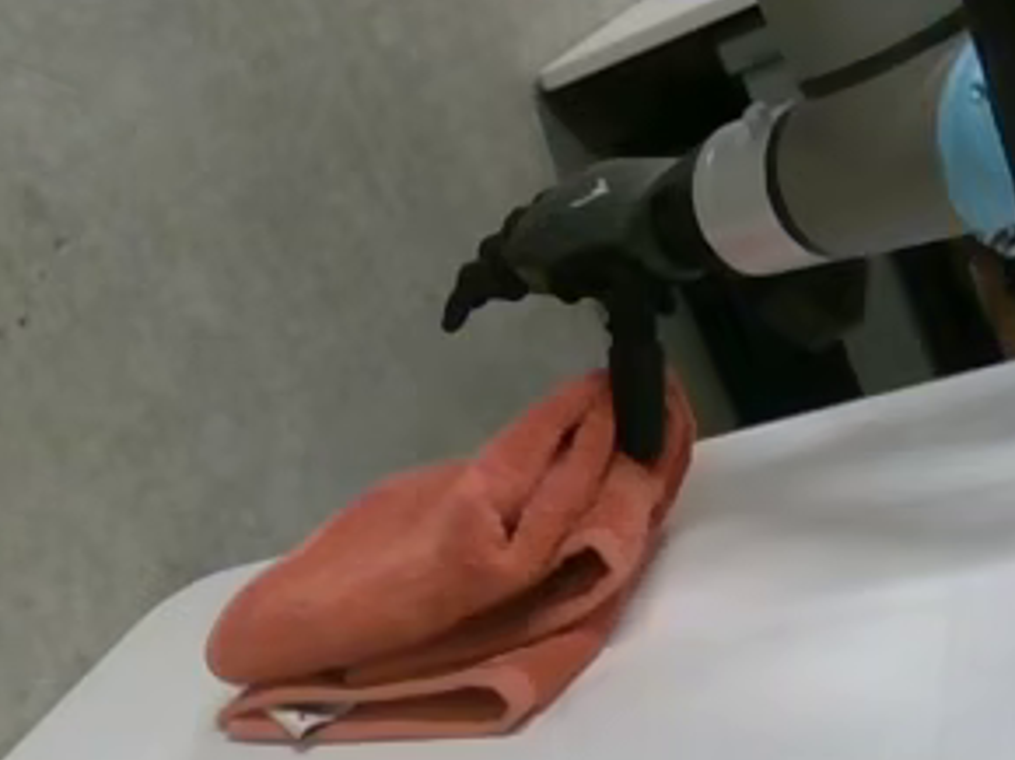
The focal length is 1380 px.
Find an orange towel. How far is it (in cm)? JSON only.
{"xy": [442, 611], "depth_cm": 56.9}
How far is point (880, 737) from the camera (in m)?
0.450
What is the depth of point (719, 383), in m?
1.958
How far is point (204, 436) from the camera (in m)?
1.027
